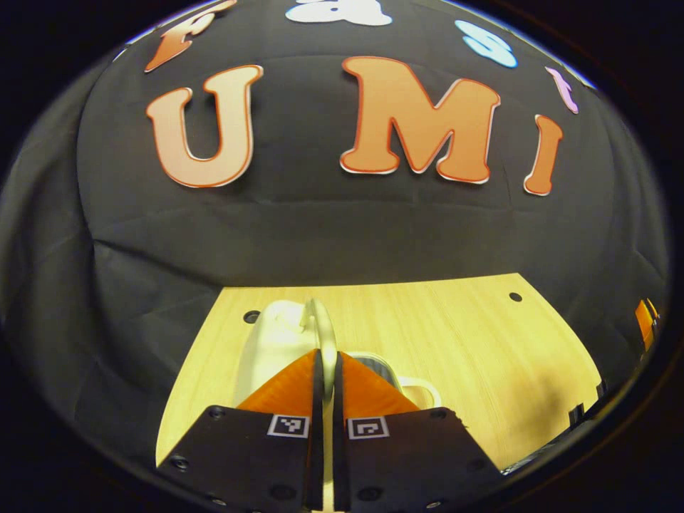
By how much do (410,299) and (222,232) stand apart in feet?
1.945

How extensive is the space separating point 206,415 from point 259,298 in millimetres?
674

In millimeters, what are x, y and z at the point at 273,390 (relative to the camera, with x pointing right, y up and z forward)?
(-32, -75, 90)

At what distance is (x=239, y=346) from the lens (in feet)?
1.648

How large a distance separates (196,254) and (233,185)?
0.304 meters

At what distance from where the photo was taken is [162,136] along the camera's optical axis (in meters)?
0.369

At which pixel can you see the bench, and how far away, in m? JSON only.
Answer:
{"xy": [480, 342], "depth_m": 0.470}

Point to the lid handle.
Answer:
(323,324)

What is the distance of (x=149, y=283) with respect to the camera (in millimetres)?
586

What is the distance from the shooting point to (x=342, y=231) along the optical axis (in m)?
0.591

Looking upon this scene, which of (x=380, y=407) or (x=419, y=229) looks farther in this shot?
(x=419, y=229)

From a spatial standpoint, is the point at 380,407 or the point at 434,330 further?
the point at 434,330

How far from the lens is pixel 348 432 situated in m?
0.060

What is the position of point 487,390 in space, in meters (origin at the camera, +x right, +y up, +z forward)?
(0.327, -0.327, 0.339)

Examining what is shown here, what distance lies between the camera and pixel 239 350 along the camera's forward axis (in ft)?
1.608

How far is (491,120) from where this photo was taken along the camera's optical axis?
38.3 centimetres

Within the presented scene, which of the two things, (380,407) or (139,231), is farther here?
(139,231)

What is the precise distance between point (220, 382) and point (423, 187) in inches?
28.01

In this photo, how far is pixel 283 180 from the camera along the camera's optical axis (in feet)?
1.636
